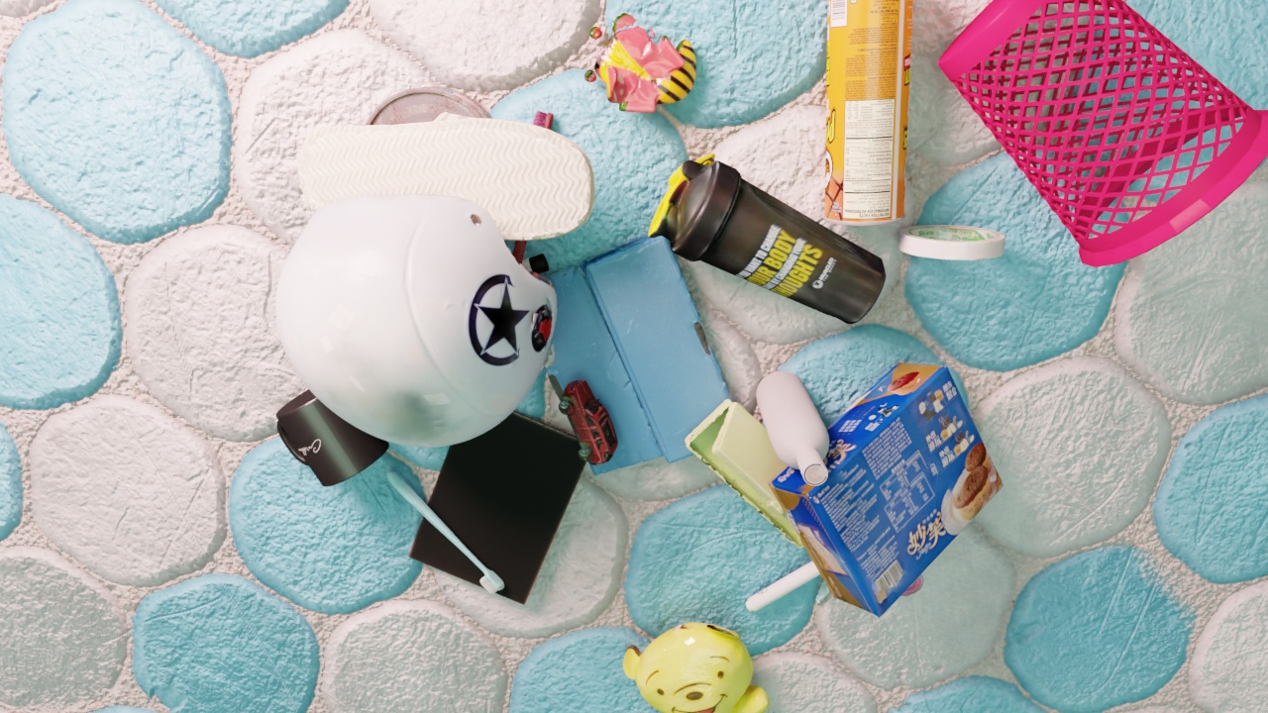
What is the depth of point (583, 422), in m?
0.905
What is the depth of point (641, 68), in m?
0.811
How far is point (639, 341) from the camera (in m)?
0.901
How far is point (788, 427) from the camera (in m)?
0.837
